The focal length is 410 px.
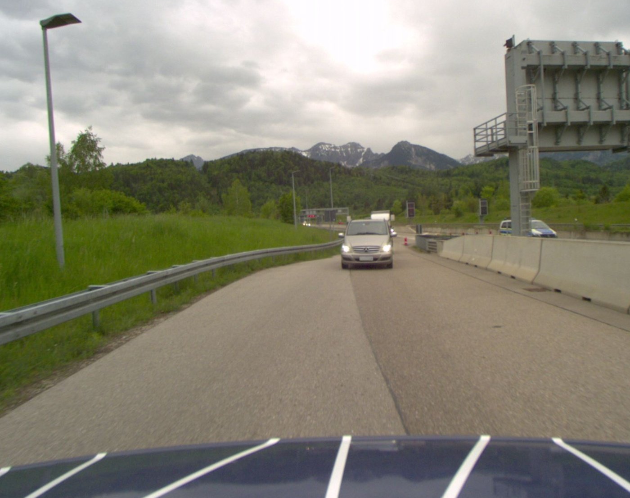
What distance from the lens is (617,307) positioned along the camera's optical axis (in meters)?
6.71

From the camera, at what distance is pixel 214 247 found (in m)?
18.5

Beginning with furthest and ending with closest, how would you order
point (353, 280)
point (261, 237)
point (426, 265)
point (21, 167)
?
point (21, 167), point (261, 237), point (426, 265), point (353, 280)

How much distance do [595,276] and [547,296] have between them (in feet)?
4.79

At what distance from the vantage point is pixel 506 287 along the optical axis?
10.5 meters

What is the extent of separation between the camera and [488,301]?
8606 mm

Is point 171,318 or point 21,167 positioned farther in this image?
point 21,167

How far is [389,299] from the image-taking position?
9007 millimetres

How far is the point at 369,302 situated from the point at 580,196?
72525 mm

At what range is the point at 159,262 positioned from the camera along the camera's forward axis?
14177 mm

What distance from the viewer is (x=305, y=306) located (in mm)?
8804

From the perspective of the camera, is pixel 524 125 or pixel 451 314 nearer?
pixel 451 314

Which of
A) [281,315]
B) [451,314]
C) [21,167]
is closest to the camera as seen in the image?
[451,314]

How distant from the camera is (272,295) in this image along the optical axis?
34.0 feet

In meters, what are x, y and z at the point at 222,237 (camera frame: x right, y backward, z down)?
(-4.35, -20.33, -0.59)

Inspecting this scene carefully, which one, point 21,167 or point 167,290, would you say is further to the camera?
point 21,167

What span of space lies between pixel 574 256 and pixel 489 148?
10.3m

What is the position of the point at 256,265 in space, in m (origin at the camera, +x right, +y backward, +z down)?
(-2.17, -16.09, 0.63)

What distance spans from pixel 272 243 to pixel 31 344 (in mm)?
19365

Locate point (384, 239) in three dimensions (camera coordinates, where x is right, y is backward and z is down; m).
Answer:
(2.61, -14.99, -0.36)

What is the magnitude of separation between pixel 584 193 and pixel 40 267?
76794mm

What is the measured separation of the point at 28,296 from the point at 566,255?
1084cm

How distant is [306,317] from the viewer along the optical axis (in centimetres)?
766
